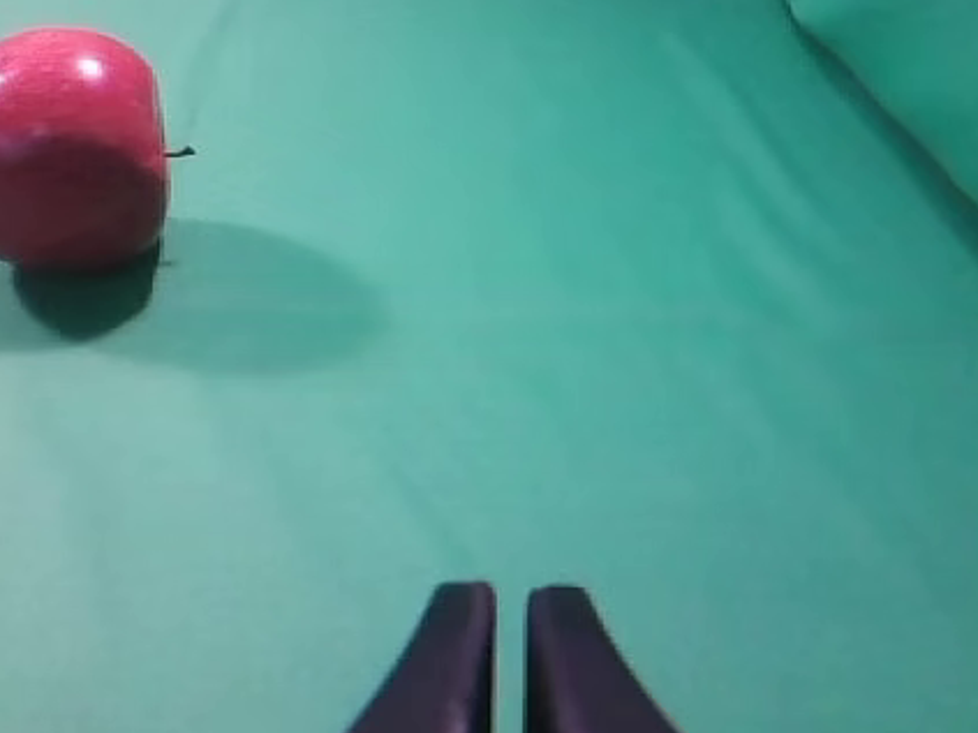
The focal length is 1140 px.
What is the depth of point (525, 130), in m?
0.507
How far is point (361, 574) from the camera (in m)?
0.301
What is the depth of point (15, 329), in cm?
37.5
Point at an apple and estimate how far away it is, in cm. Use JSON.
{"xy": [49, 132], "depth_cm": 35.0}
